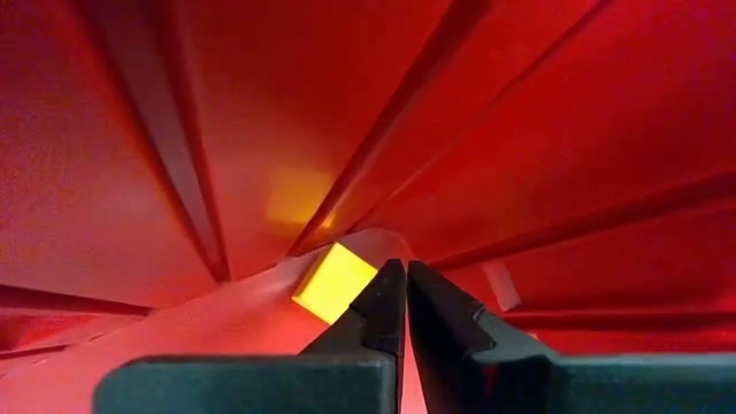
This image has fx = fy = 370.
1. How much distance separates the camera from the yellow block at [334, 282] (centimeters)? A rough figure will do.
16
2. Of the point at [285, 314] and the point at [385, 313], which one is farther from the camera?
point at [285, 314]
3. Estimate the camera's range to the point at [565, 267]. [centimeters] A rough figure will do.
13
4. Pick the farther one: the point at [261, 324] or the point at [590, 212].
point at [261, 324]
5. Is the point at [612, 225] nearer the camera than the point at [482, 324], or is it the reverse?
point at [482, 324]
